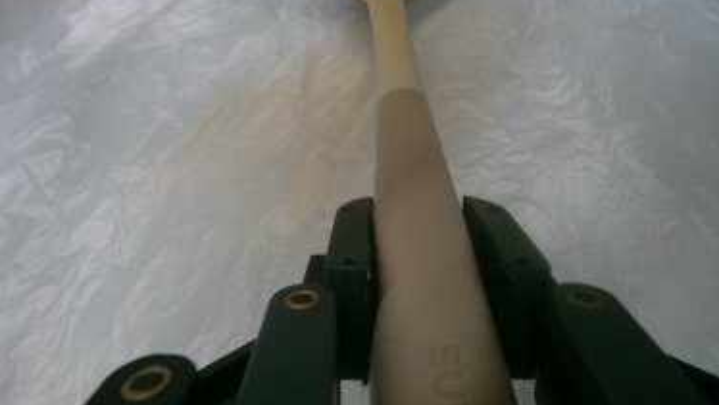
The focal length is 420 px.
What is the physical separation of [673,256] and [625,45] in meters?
0.105

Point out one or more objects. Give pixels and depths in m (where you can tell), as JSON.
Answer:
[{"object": "crinkled clear plastic bag", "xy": [160, 171]}, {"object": "wooden spoon", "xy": [420, 267], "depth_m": 0.082}]

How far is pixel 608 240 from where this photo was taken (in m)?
0.134

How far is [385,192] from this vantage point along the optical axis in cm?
10.4

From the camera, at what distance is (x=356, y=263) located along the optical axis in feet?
0.252

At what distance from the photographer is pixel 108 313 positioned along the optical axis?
0.141m

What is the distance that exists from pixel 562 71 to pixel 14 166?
0.239m

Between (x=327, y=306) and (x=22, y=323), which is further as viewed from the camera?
(x=22, y=323)

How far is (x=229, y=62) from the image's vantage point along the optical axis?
206mm

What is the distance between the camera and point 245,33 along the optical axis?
217mm

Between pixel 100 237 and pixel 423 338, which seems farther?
pixel 100 237

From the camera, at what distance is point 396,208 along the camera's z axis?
0.314 ft

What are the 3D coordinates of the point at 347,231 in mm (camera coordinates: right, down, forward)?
(-3, 6, 90)

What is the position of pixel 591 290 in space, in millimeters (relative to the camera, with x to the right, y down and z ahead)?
(40, 15, 70)

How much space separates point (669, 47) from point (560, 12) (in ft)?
0.166

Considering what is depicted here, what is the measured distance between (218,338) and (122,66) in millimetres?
156

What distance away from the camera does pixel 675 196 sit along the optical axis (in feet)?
0.455

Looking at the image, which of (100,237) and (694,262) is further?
(100,237)
